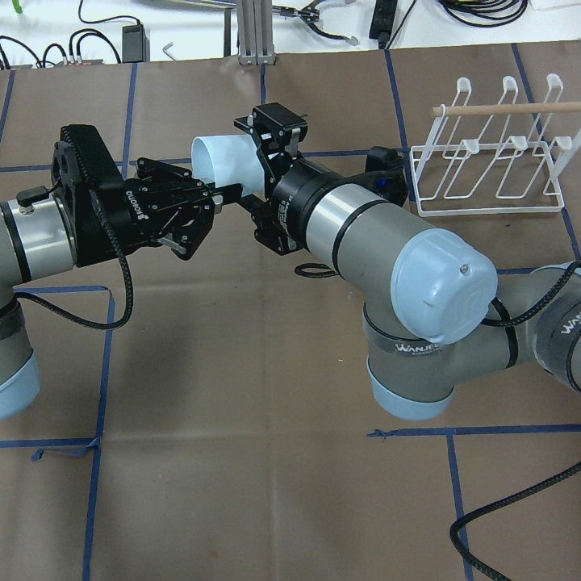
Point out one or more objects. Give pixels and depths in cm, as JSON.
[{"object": "black power adapter", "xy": [135, 50], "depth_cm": 118.9}, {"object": "aluminium frame post", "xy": [256, 48], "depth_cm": 103.7}]
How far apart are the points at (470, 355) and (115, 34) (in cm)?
108.3
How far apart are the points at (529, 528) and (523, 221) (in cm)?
45.9
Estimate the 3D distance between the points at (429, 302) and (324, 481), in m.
0.445
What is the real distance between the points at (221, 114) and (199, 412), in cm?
54.7
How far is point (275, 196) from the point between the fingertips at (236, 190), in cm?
8.7
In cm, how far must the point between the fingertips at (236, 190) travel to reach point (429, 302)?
27.9
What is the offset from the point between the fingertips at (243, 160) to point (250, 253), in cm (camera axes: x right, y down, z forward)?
0.6, 8.8, 27.0
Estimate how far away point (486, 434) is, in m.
0.772
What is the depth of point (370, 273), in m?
0.434
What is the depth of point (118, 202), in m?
0.516
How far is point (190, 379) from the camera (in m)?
0.825
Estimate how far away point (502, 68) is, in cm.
103.6
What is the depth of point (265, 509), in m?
0.747
